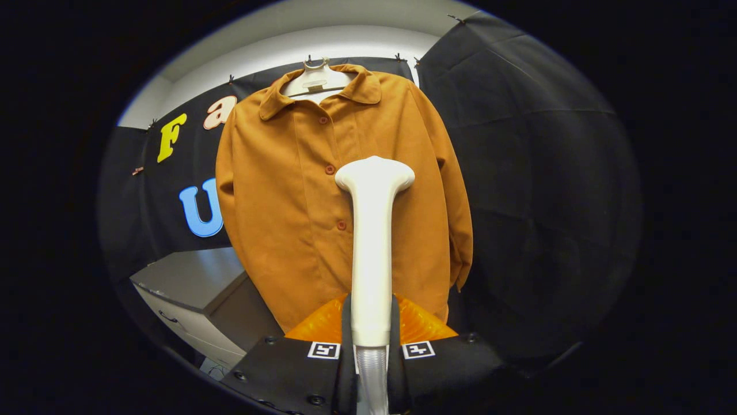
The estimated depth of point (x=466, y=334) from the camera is 64 mm.
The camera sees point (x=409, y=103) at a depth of 303 mm.
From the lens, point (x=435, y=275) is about 314 mm away.
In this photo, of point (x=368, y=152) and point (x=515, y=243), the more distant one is point (x=515, y=243).
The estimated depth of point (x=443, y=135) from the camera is 311 mm.
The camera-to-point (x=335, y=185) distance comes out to 290 mm.
